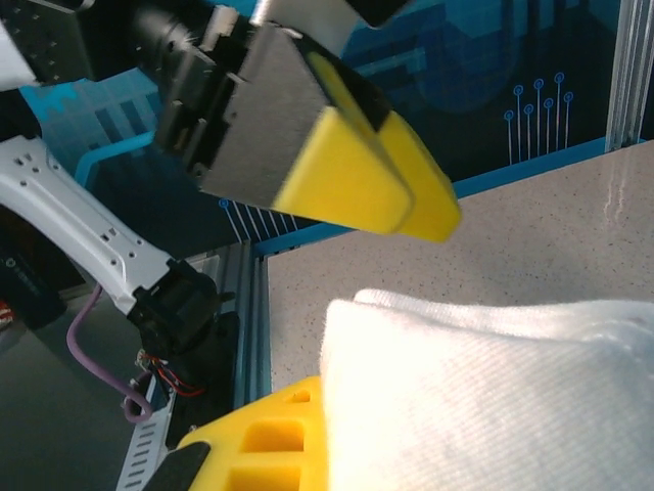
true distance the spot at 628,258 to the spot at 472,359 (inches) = 21.2
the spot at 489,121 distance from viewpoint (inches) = 28.0
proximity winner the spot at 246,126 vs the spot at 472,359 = spot at 472,359
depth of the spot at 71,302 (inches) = 29.3
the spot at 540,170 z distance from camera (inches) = 28.4
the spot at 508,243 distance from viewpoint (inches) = 21.9
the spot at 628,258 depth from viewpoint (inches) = 18.7
